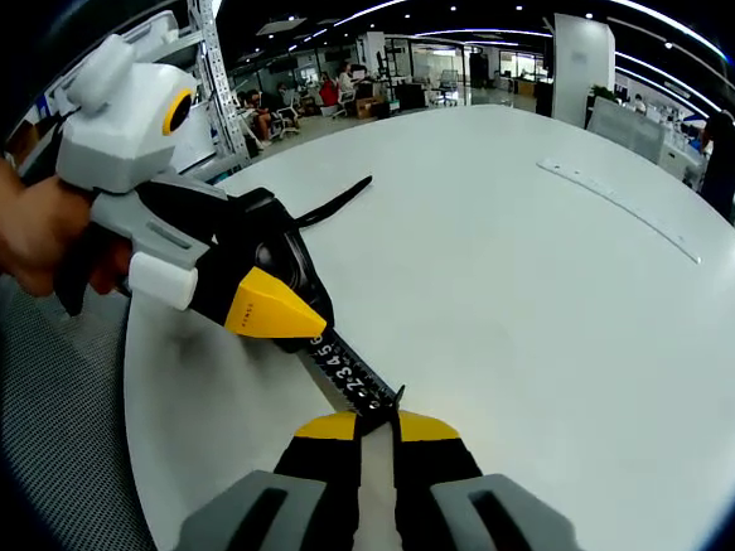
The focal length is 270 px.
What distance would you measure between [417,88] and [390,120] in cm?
462.6

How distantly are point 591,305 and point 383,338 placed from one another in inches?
6.08

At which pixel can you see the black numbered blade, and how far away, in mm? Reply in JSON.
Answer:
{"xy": [348, 372], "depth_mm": 131}

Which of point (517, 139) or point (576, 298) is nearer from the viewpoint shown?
point (576, 298)

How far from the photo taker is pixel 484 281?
17.7cm

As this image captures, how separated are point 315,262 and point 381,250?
0.055m

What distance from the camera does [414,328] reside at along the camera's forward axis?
15.9cm

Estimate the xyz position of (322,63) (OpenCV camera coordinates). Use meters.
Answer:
(-1.036, -4.636, 4.421)

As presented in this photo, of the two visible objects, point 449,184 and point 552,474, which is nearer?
point 552,474

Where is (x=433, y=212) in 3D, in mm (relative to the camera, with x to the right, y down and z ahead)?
(63, -62, 249)

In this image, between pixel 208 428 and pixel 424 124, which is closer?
pixel 208 428

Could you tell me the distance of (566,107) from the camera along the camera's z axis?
3.002 meters

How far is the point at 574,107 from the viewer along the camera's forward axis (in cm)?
286.6

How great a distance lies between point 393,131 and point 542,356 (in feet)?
1.700

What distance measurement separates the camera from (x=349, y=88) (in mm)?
3957

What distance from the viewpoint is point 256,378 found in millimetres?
149

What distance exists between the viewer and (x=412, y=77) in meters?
4.405

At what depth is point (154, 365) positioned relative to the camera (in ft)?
0.544
